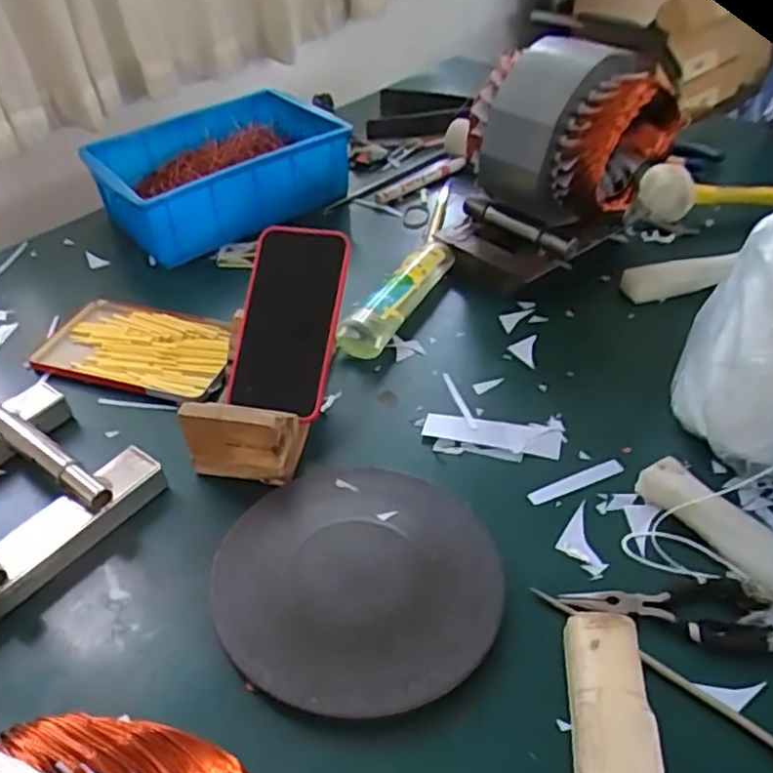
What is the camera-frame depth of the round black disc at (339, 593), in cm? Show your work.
Opposite edges: (209, 593), (506, 593)
Physical size parallel to the image plane ~ 20.7 cm
Apparent size = 506 - 209 = 297 px
Focal length ~ 660 px
Depth = focal length * physical size / apparent size = 660 * 20.7 / 297 = 46.0 cm
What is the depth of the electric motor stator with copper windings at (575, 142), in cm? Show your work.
Opposite edges: (469, 128), (680, 128)
Physical size parallel to the image plane ~ 21.4 cm
Apparent size = 680 - 469 = 211 px
Depth = focal length * physical size / apparent size = 660 * 21.4 / 211 = 66.9 cm
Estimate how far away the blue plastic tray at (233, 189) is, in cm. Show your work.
Opposite edges: (104, 207), (352, 129)
Physical size parallel to the image plane ~ 32.6 cm
Apparent size = sqrt((352 - 104)**2 + (207 - 129)**2) = 260 px
Depth = focal length * physical size / apparent size = 660 * 32.6 / 260 = 82.8 cm
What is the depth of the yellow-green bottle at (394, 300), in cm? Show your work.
Opposite edges: (343, 354), (450, 250)
Physical size parallel to the image plane ~ 15.1 cm
Apparent size = sqrt((450 - 343)**2 + (354 - 250)**2) = 149 px
Depth = focal length * physical size / apparent size = 660 * 15.1 / 149 = 66.9 cm
